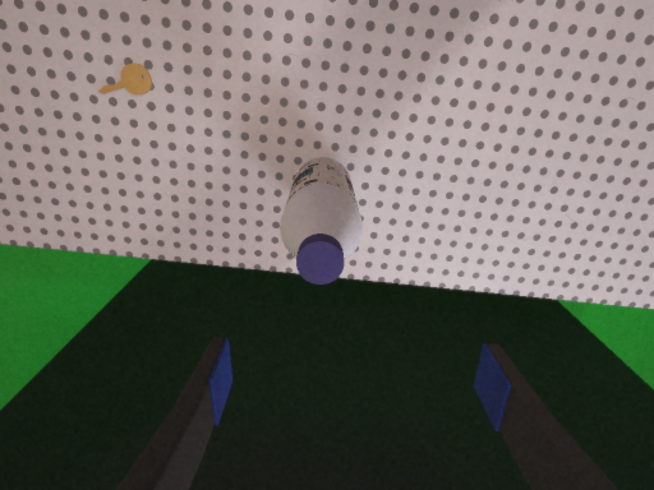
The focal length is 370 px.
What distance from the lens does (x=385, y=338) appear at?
874 mm

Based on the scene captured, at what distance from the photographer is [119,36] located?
34.9 cm

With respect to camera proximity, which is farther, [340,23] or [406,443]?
[406,443]

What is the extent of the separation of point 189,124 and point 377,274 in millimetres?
268

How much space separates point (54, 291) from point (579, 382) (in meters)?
1.502

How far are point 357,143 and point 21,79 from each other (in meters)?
0.338

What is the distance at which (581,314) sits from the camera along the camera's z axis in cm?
124.8

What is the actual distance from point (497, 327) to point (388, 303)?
0.288m

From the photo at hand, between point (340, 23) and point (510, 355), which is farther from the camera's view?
point (510, 355)

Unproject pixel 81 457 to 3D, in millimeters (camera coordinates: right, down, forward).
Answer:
(-355, 307, 534)

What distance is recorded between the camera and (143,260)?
116.3 cm

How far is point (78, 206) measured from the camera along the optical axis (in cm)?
41.5

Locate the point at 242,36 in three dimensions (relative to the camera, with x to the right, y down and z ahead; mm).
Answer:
(-80, -197, 350)

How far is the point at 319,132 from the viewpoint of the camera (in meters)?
0.384

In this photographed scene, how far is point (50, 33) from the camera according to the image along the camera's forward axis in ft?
1.142

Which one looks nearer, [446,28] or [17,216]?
[446,28]

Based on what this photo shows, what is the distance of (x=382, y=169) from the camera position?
0.400 meters
